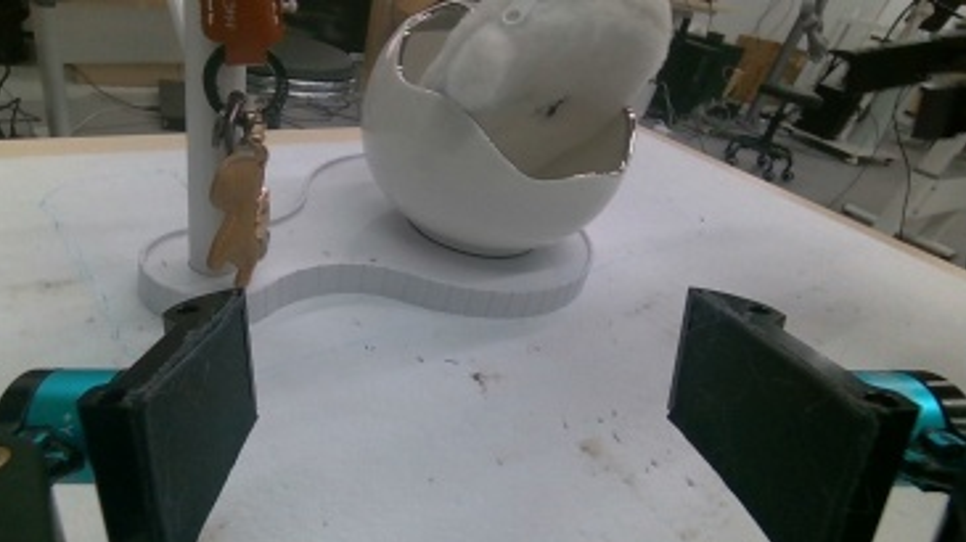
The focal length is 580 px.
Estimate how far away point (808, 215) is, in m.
0.53
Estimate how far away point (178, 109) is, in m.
2.06
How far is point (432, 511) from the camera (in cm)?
18.1
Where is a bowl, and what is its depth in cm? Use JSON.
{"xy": [501, 186], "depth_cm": 24.5}
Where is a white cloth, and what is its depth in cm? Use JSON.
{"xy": [541, 62], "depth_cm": 22.8}
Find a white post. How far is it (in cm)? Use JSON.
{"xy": [199, 159], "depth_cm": 21.3}
